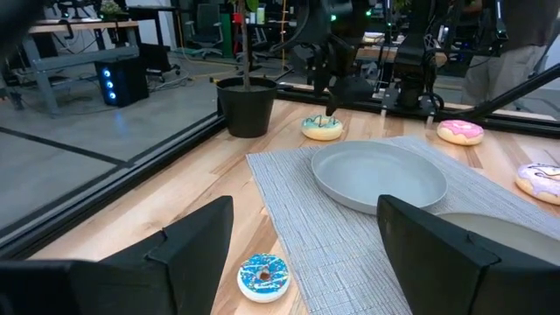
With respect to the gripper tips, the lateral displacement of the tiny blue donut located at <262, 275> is 2.8 centimeters to the left.
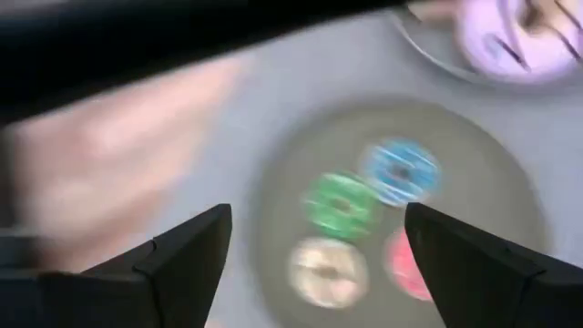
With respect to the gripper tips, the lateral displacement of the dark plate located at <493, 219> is 12.7 centimeters to the right.
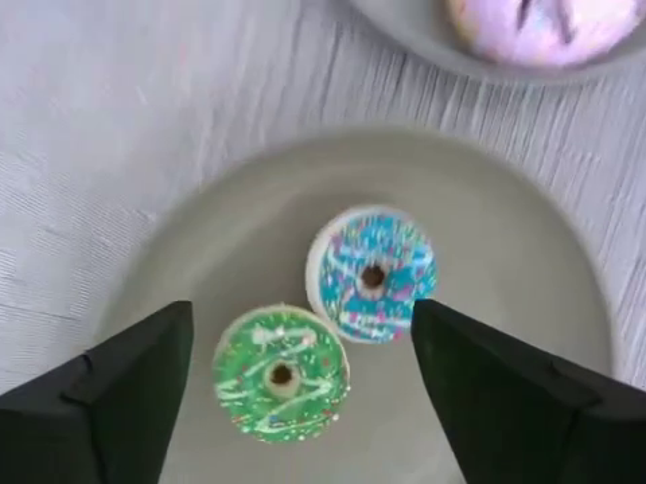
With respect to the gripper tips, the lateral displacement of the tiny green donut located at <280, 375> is 0.5 centimeters to the left.
